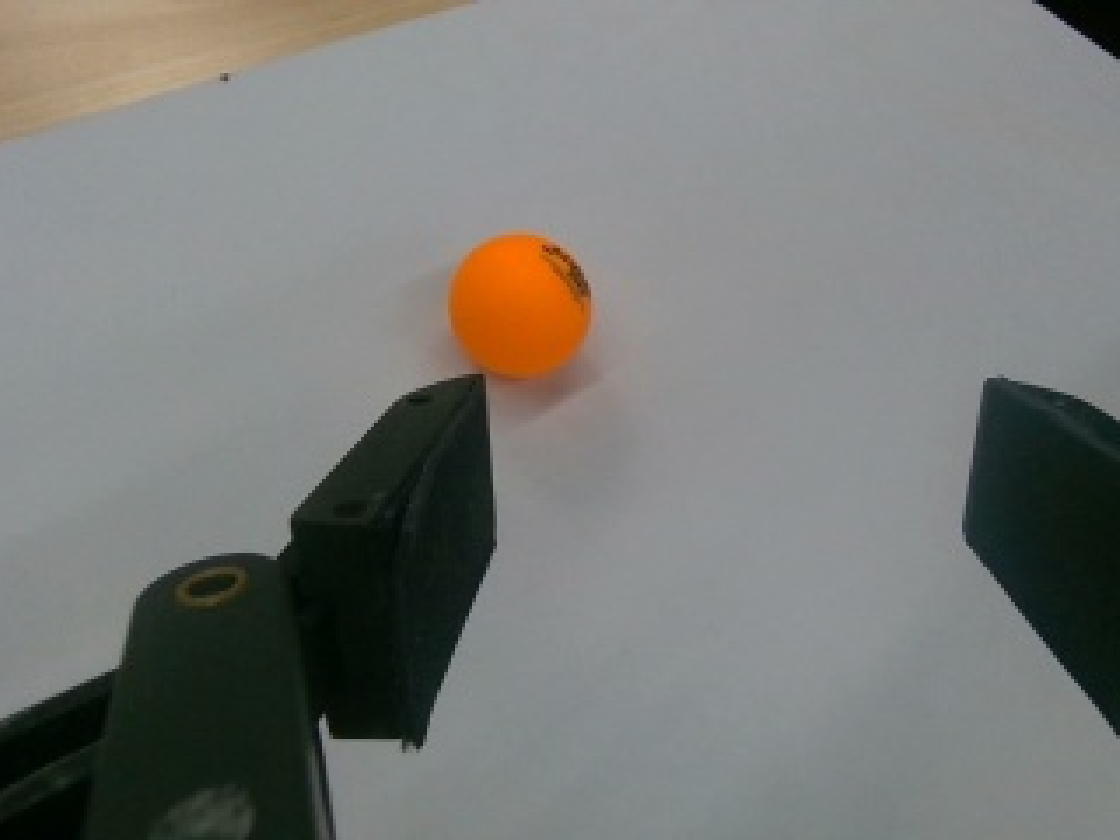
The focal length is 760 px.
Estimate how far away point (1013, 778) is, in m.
0.197
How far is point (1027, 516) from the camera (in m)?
0.092
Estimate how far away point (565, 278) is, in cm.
20.3
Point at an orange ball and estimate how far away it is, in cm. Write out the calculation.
Pixel: (516, 295)
Edges: (488, 241), (552, 369)
Apparent size = √((552 - 488)² + (369 - 241)²) = 143 px
Real size ≈ 3.9 cm
Distance = focal length · real size / apparent size = 760 · 3.9 / 143 = 20.7 cm
